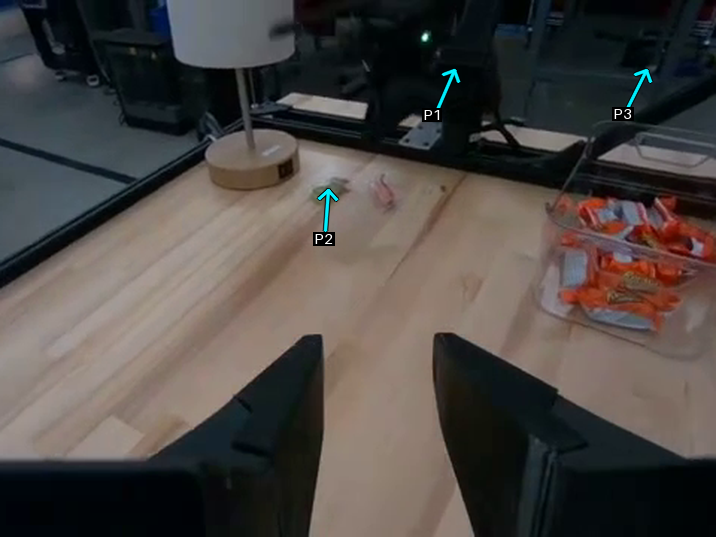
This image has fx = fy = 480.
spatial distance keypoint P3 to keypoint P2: 285.4 centimetres.
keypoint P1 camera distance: 61.8 centimetres.
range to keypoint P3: 278.4 centimetres.
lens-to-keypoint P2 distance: 67.6 centimetres.
